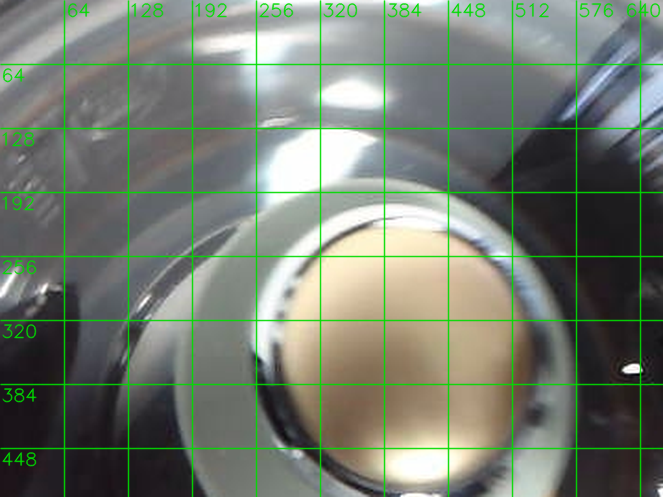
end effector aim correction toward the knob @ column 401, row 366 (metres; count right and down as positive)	0.007, 0.008
